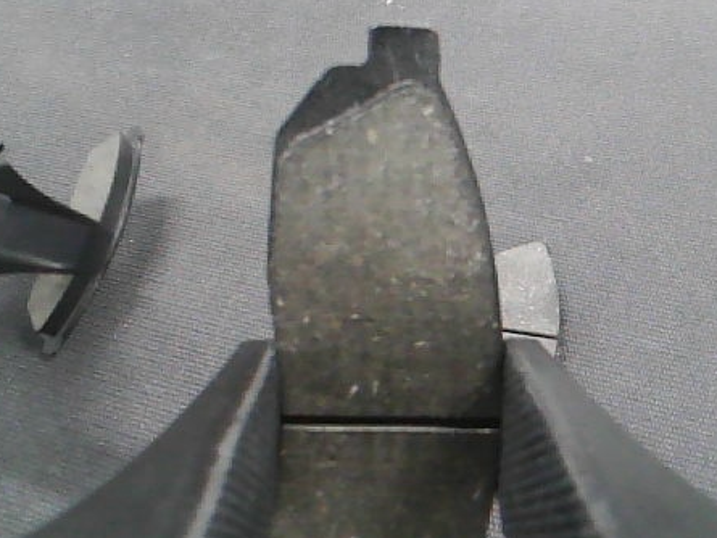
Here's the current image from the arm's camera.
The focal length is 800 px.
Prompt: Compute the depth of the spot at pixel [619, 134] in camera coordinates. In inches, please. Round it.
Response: 16

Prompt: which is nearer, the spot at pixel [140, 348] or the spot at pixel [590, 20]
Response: spot at pixel [140, 348]

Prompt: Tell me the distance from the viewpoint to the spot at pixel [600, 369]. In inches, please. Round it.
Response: 13

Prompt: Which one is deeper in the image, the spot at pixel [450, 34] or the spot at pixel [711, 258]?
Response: spot at pixel [450, 34]

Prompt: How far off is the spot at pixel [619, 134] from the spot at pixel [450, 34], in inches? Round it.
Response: 5

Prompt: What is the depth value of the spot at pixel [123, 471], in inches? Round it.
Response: 3

